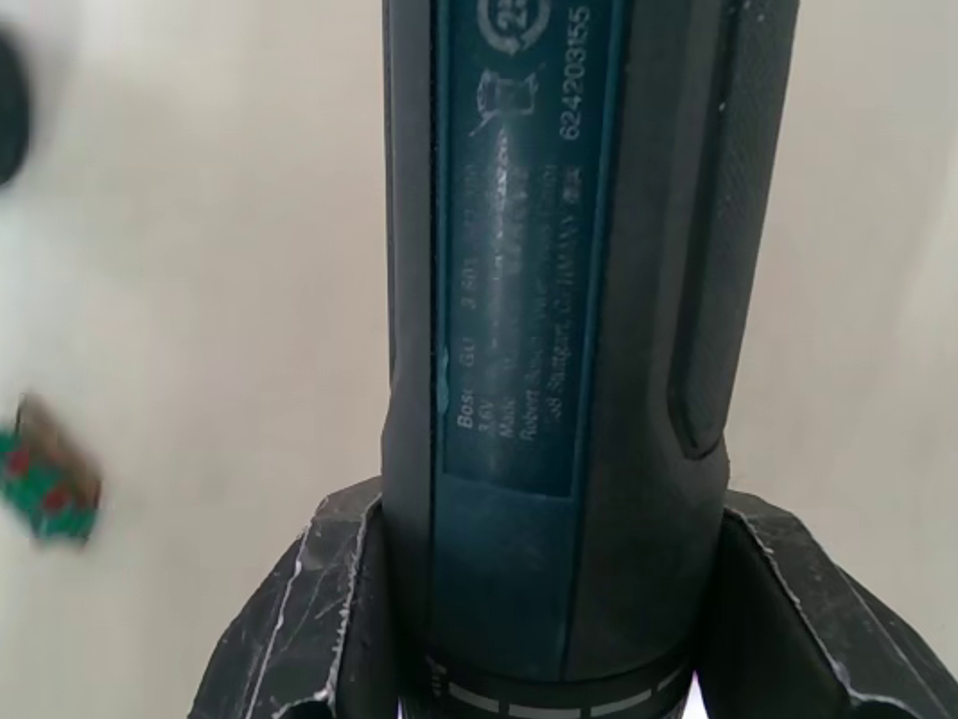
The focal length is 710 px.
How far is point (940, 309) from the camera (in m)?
0.090
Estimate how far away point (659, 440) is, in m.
0.064
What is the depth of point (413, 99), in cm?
6.0
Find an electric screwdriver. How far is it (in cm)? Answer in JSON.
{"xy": [582, 137], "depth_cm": 5.6}
